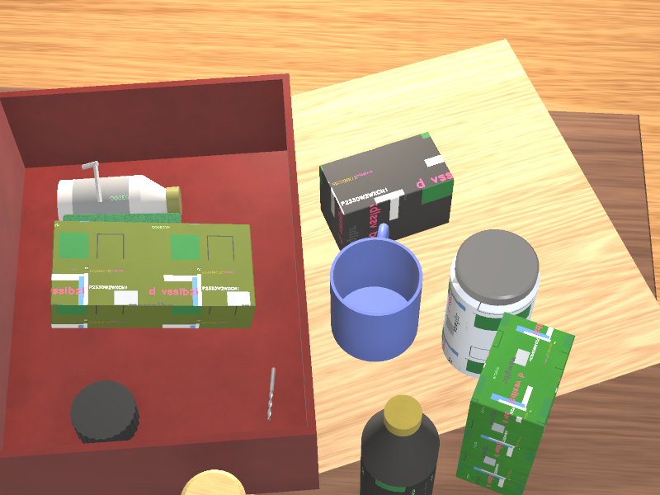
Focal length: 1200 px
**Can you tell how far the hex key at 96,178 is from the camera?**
1.21 m.

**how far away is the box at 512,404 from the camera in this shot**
0.97 m.

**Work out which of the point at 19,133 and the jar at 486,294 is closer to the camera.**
The jar at 486,294.

